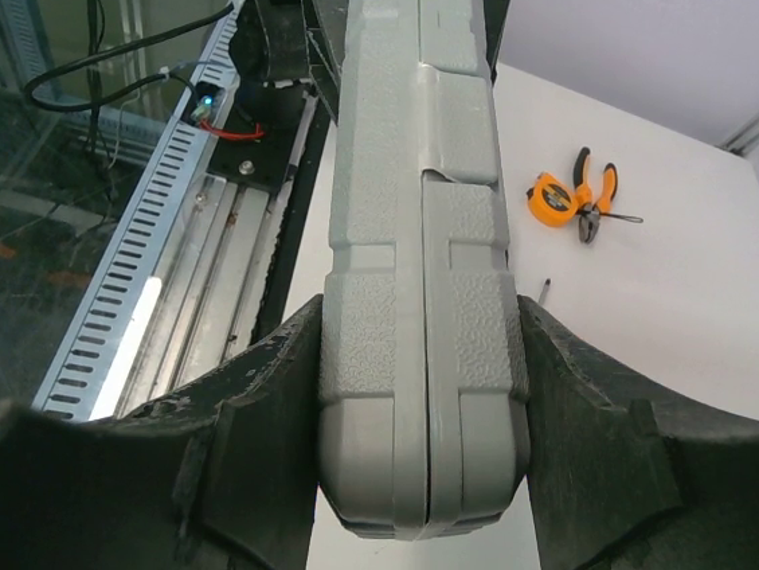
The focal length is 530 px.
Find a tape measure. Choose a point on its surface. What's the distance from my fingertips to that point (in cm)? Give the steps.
Where the fingertips would meet: at (424, 308), depth ~ 14.9 cm
Tape measure: at (554, 205), depth ~ 62.5 cm
Forward = object depth - fingertip depth = 62.5 - 14.9 = 47.6 cm
Right of the fingertips ~ 14.8 cm
Down from the fingertips ~ -6.9 cm
Total distance = sqrt(forward**2 + right**2 + down**2) = sqrt(47.6**2 + 14.8**2 + (-6.9)**2) = 50.3 cm
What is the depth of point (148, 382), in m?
0.389
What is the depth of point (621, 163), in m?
0.753
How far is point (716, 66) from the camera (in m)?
0.820
